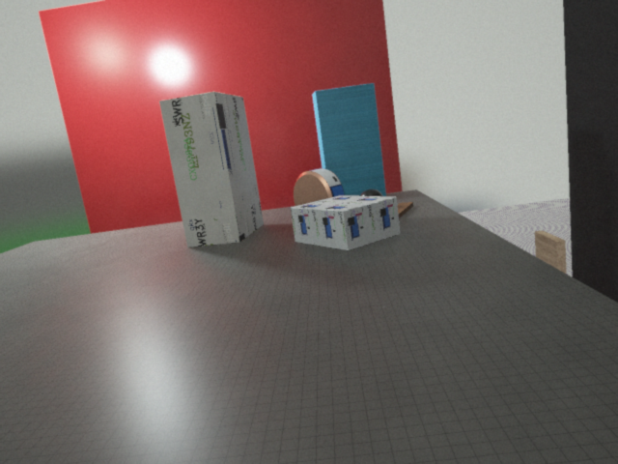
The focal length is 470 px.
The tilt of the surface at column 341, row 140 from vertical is 0°.
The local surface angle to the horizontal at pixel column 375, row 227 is 90°.
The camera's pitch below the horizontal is 11°.
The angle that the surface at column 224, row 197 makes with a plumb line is 0°.
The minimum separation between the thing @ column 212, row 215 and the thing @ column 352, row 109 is 156 millimetres.
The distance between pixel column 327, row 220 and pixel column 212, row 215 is 202 millimetres.
